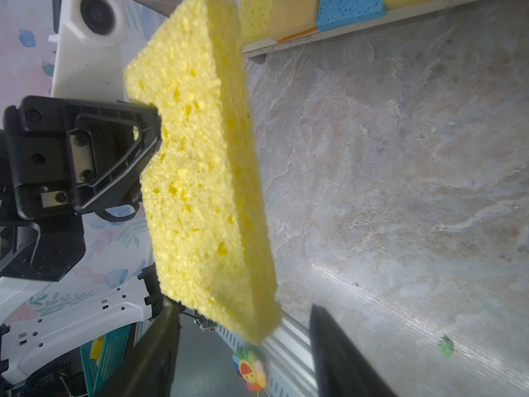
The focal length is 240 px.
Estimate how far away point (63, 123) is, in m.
0.146
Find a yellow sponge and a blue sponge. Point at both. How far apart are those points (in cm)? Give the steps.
Yellow sponge: at (203, 202), depth ≈ 10.9 cm
Blue sponge: at (351, 3), depth ≈ 26.0 cm
Offset across the image ≈ 23.4 cm
Depth offset = 26.0 - 10.9 = 15.1 cm
Total distance = sqrt(offset across the image^2 + depth offset^2) = sqrt(23.4^2 + 15.1^2) = 27.8 cm
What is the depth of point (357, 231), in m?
0.323
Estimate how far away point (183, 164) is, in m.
0.111
